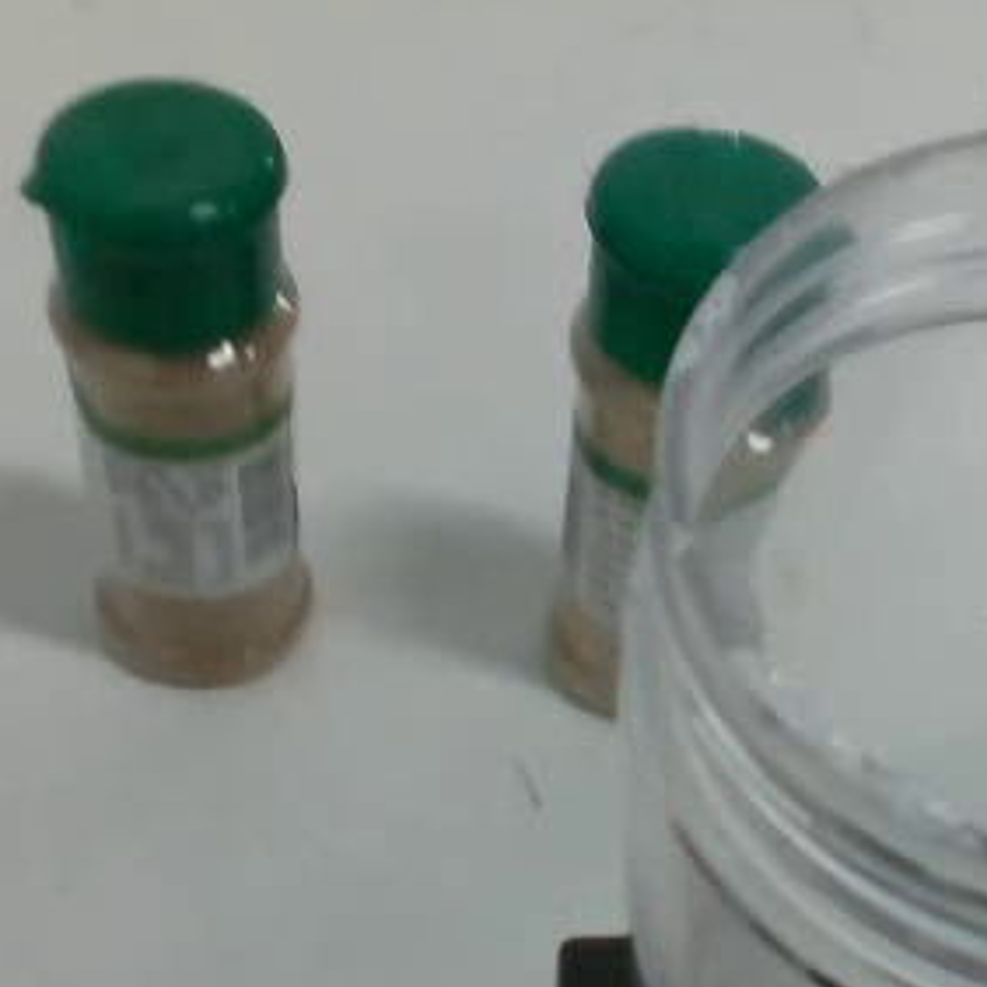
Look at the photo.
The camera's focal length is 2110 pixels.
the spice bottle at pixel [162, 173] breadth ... 0.032 meters
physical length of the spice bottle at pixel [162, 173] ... 0.103 meters
